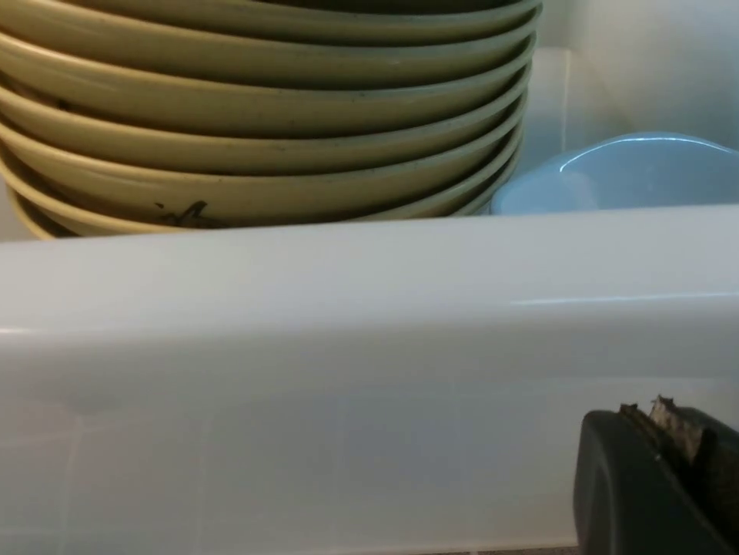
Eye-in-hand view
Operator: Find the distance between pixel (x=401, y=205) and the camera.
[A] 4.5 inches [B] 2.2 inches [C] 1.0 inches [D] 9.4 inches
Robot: D
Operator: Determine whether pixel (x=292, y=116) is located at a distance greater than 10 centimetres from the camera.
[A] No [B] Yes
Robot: B
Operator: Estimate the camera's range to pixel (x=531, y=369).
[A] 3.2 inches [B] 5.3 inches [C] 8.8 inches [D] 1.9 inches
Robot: B
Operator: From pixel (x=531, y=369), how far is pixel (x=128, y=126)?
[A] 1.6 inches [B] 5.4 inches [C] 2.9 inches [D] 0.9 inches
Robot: B
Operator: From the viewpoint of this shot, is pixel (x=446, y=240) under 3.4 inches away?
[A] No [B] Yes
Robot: A
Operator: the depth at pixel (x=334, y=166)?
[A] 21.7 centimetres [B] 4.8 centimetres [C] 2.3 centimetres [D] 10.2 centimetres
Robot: A
